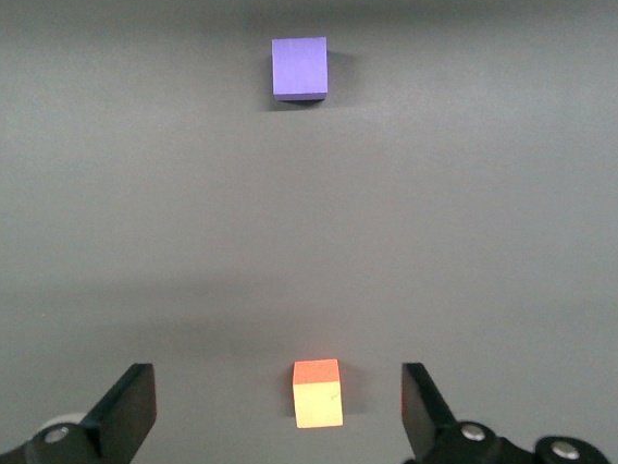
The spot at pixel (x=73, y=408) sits 605 millimeters from the camera.
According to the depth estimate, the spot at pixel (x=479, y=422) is 605 millimeters from the camera.
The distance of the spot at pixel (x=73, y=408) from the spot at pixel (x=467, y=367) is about 571 millimeters.
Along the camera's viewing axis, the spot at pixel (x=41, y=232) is 559 millimeters out.
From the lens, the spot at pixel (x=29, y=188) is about 548 millimeters away.
